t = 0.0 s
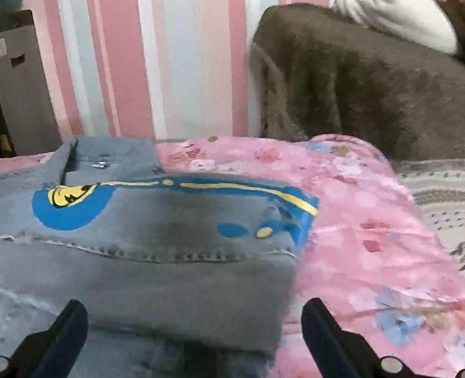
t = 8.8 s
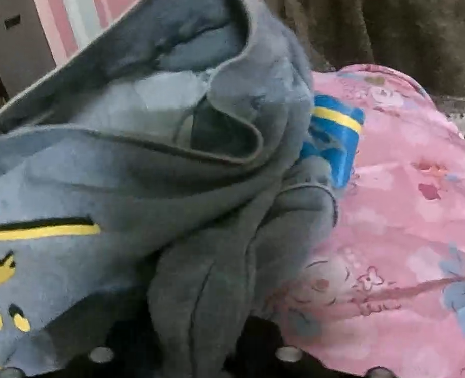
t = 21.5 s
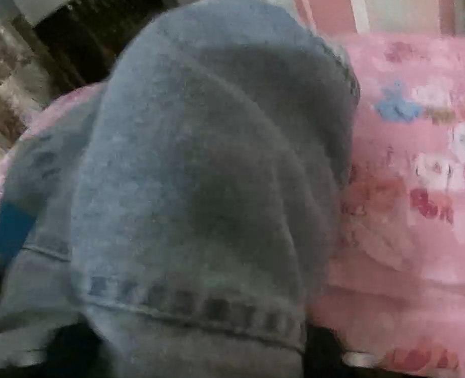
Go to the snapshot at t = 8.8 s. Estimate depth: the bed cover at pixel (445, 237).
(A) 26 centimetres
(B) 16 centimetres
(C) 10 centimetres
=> (B)
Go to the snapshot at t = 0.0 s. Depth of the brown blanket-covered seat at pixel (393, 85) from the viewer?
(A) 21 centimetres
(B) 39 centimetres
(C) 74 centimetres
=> (B)
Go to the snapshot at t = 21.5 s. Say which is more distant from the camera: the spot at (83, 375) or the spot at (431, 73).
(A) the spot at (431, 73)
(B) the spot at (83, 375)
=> (A)
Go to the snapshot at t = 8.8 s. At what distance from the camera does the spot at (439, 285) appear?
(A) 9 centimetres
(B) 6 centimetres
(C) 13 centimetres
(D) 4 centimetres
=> (C)
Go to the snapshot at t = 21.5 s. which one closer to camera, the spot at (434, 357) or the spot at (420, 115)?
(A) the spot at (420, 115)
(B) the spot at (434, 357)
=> (B)
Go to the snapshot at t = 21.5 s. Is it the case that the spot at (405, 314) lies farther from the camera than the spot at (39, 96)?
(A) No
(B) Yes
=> (A)
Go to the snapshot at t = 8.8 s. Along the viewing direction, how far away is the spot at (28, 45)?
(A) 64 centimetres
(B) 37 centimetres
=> (A)
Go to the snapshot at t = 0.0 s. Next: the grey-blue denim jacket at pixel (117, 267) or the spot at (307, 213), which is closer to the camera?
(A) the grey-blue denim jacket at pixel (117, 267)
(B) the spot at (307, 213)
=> (A)
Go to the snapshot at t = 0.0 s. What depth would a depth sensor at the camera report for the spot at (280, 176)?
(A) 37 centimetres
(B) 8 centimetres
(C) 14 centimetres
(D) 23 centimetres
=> (A)
